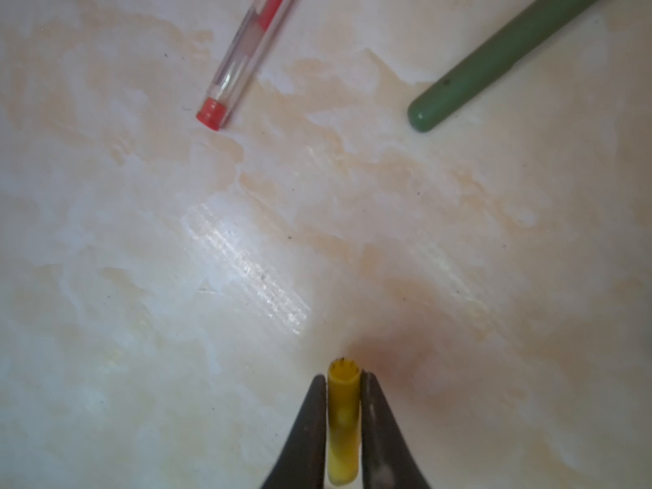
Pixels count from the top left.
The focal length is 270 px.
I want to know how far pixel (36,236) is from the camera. ~122 mm
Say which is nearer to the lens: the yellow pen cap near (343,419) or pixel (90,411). The yellow pen cap near (343,419)
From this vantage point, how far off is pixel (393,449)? ~65 mm
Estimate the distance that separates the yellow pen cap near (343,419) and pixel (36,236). ~143 mm
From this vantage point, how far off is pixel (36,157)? ~115 mm
